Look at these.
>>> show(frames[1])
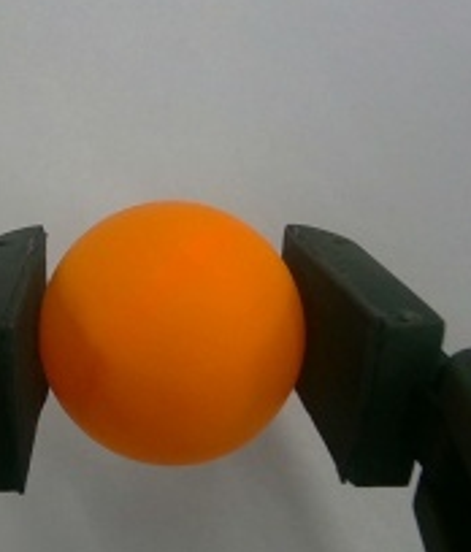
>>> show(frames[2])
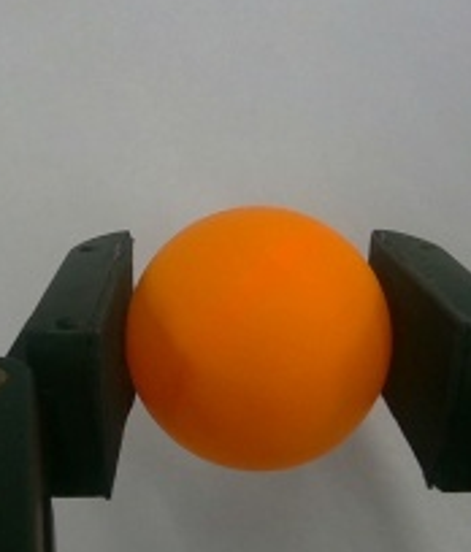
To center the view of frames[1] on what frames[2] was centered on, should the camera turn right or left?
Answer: left
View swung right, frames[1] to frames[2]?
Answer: no
